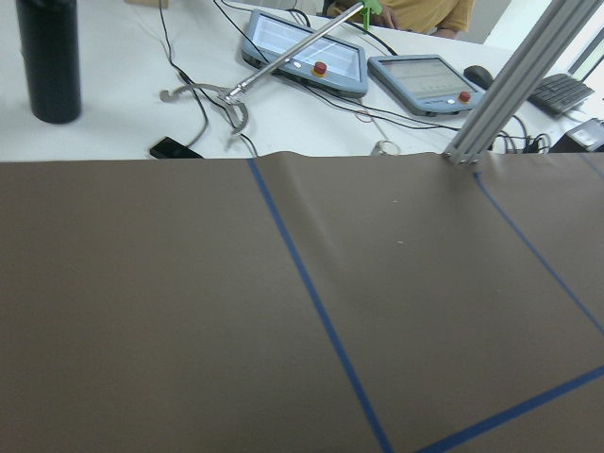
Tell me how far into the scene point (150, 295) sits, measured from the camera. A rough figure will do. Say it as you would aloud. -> Seventeen inches
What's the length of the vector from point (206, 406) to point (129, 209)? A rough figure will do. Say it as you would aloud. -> Nine inches
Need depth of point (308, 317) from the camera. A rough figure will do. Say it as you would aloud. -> Eighteen inches
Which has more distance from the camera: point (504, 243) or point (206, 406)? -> Point (504, 243)
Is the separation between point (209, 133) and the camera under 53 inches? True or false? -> True
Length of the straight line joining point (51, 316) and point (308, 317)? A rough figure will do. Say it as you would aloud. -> Nine inches
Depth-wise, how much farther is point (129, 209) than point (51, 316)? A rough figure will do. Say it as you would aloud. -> Four inches
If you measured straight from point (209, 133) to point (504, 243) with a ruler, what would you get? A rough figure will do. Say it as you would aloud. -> Twenty inches
